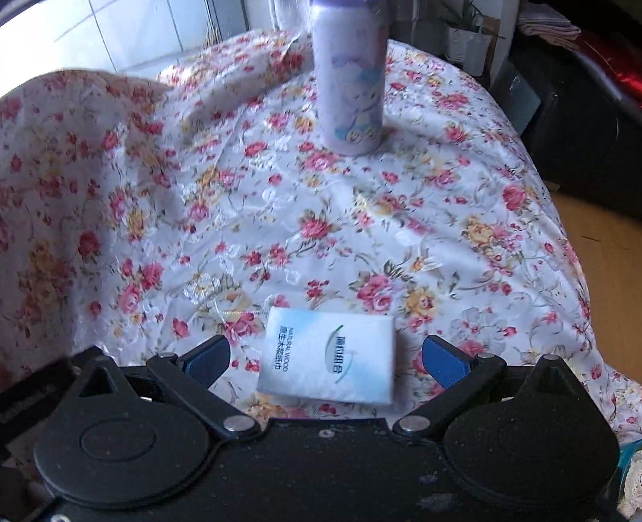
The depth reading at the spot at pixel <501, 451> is 4.6 cm.
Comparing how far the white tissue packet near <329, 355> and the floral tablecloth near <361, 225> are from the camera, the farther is the floral tablecloth.
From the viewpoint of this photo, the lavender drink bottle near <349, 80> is 20.0 cm away.
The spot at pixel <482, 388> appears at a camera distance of 7.5 cm.
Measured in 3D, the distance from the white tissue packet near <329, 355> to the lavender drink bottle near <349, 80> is 19.6 cm.
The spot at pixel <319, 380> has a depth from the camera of 14.1 cm.
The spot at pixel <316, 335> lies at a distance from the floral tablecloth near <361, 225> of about 9.7 cm.
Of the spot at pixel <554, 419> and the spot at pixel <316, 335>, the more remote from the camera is the spot at pixel <316, 335>.
